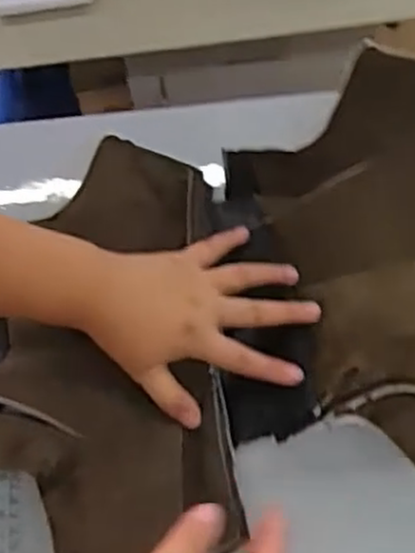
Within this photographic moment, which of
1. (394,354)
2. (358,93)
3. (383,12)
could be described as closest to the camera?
(394,354)

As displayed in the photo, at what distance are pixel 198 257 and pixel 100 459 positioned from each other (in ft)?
0.51

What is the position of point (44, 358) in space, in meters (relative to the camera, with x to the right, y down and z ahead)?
(-0.116, 0.058, 0.544)

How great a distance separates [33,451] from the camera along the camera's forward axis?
1.629 feet

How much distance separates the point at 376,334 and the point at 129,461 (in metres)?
0.18

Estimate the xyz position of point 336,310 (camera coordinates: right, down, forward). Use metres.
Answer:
(0.092, 0.024, 0.536)

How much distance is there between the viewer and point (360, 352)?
0.50m

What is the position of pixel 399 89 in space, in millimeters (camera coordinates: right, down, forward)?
(141, -137, 541)

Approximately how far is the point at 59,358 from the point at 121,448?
80mm

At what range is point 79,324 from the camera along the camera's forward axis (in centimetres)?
49.9

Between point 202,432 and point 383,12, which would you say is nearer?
point 202,432

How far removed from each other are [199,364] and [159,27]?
31.4 cm

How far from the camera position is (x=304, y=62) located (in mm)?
877

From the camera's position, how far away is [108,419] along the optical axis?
1.712ft

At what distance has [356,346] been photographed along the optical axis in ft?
1.66

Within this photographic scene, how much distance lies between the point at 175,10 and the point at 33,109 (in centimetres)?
44.1

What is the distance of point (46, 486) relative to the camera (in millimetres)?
486

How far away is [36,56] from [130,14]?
93mm

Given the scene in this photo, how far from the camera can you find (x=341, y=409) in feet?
1.66

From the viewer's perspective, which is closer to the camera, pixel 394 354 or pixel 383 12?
pixel 394 354

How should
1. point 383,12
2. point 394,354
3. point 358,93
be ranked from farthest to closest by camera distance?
1. point 383,12
2. point 358,93
3. point 394,354

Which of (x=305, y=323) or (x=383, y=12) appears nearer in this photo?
(x=305, y=323)

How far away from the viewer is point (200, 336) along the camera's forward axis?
1.712ft
